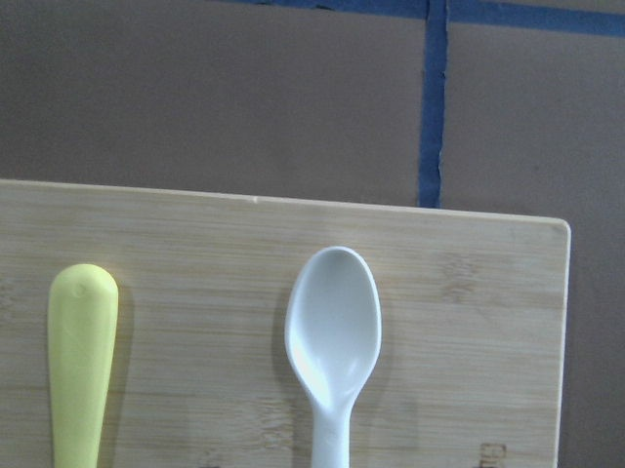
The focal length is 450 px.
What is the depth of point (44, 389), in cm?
15.8
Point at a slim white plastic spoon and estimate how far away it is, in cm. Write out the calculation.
Location: (333, 327)
Edges: (288, 357), (377, 357)
Apparent span = 377 - 288 = 89 px
Physical span ~ 3.1 cm
Distance = focal length * physical span / apparent span = 450 * 3.1 / 89 = 15.7 cm
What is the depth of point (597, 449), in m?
0.185
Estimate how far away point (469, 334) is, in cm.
17.0
